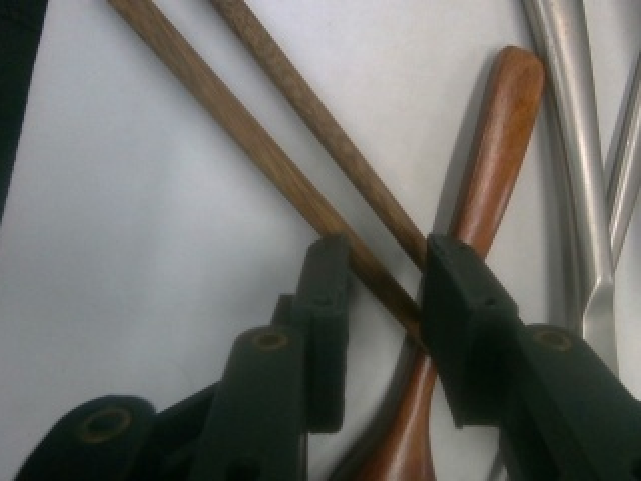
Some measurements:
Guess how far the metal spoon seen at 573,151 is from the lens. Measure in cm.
12.3 cm
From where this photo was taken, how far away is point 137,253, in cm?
11.0 cm
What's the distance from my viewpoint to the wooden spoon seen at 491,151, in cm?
11.7 cm
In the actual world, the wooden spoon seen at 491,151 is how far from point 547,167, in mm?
26 mm
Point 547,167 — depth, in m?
0.129 m
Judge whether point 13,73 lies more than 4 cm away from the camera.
Yes
